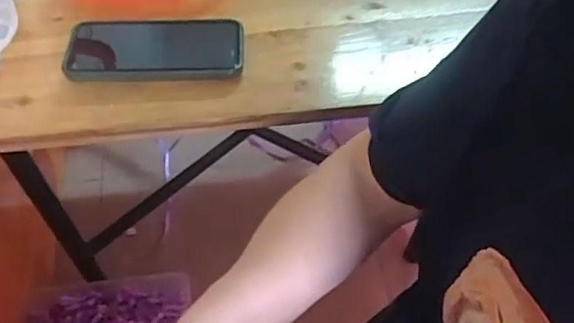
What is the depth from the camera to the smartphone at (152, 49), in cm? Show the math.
Edges: (65, 52), (243, 48)
Physical size across the view ~ 16.7 cm
Size in pixels = sqrt((243 - 65)**2 + (52 - 48)**2) = 178 px
Focal length ~ 570 px
Distance = focal length * physical size / size in pixels = 570 * 16.7 / 178 = 53.5 cm
